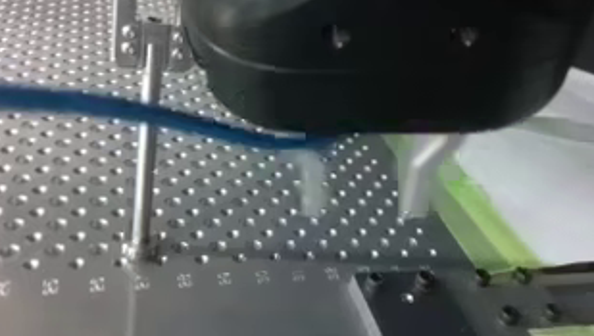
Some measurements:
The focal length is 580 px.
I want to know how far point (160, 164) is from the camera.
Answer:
37.5 cm
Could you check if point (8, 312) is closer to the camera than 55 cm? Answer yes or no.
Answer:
yes
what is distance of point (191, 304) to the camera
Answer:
27.9 cm
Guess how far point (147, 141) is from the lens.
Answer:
26.9 cm
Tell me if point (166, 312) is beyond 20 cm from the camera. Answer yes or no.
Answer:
yes
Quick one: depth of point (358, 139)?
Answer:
45.7 cm
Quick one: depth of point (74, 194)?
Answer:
33.1 cm
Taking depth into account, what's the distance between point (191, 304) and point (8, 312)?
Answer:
7.7 cm
